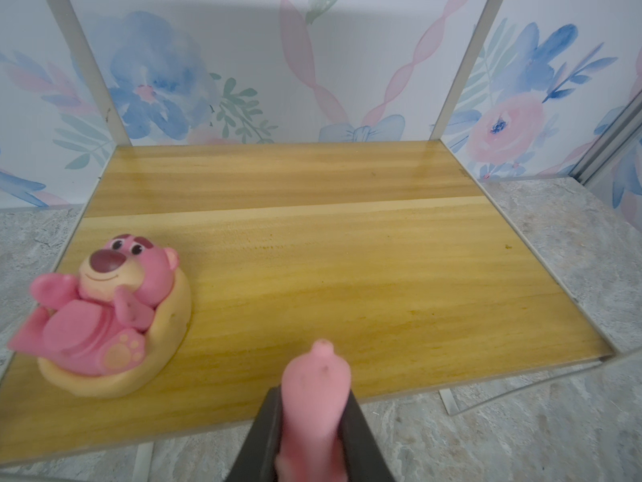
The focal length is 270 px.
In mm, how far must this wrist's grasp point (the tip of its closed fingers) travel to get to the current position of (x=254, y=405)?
33

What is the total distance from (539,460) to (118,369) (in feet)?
1.14

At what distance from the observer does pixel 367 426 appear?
0.243 ft

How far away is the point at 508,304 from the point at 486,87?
409mm

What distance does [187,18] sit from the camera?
0.29 meters

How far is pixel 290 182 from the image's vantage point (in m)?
0.20

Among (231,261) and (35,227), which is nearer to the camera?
(231,261)

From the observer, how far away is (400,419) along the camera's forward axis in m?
0.26

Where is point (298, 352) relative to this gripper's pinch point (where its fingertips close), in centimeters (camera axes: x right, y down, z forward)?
(-0.7, -0.2, 3.4)

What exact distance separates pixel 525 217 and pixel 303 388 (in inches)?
20.90

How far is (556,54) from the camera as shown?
16.69 inches

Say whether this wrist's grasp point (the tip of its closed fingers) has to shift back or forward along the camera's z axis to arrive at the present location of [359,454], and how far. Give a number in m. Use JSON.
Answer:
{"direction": "back", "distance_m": 0.030}

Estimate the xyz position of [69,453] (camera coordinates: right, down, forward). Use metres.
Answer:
(-0.097, 0.076, 0.097)

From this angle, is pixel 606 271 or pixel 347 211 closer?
pixel 347 211

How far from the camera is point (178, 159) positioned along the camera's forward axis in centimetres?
20.9

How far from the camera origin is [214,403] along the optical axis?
0.11 meters

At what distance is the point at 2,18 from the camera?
256 millimetres

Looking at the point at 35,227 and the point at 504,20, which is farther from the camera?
the point at 504,20

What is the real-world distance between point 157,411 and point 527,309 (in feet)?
0.64

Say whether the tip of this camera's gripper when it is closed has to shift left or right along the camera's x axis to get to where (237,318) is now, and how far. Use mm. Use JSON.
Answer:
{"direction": "left", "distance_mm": 39}

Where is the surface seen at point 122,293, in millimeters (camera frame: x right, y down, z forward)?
(-75, 18, 98)

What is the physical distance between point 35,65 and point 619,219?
34.46 inches

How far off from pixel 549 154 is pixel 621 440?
481mm

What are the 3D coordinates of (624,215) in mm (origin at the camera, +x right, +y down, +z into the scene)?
(589, -46, 552)

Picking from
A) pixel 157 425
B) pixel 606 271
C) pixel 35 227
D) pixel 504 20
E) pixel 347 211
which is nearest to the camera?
pixel 157 425

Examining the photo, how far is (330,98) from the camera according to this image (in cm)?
39.1

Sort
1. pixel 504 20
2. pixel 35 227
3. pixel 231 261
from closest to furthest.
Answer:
pixel 231 261 < pixel 35 227 < pixel 504 20
